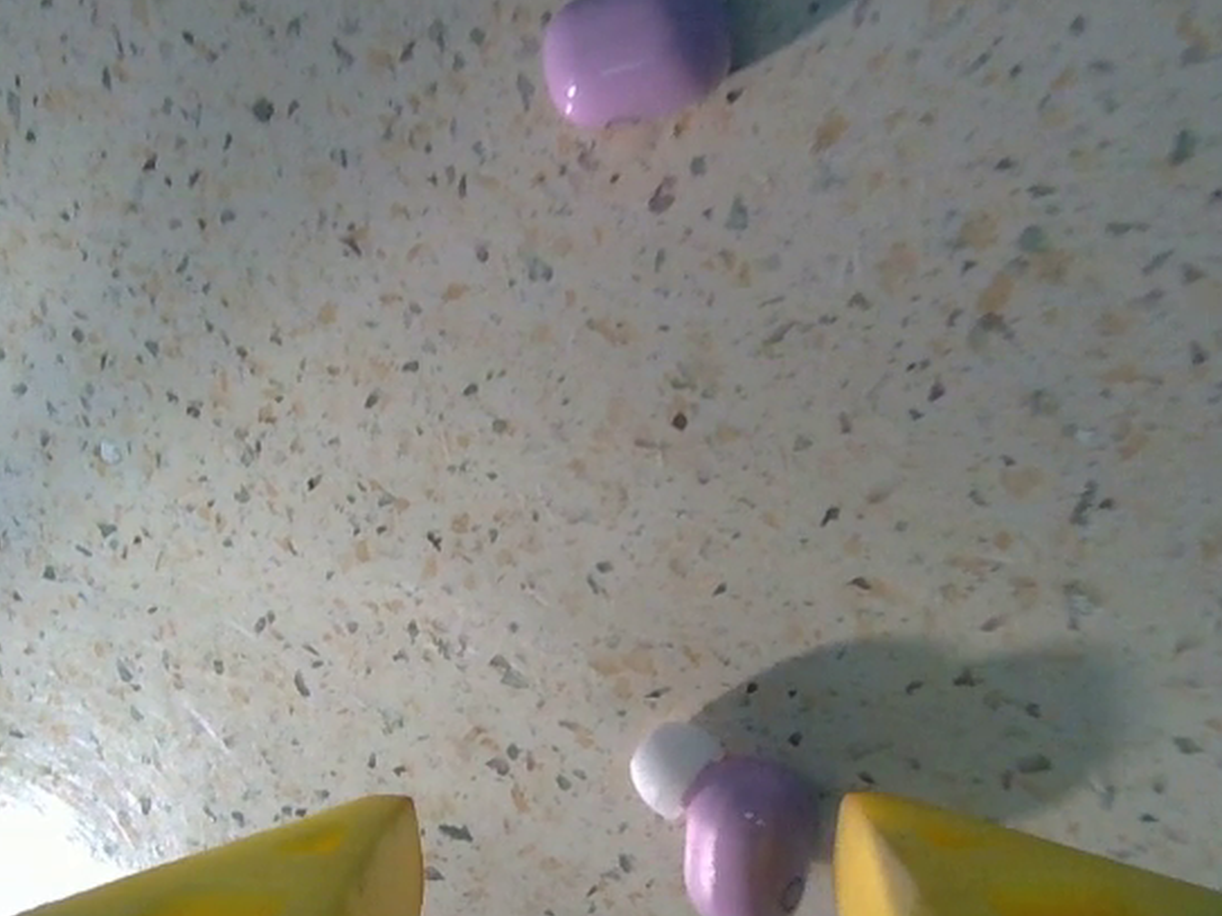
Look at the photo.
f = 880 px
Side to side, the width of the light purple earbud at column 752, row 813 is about 23 mm.
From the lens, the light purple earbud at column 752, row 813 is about 106 mm away.
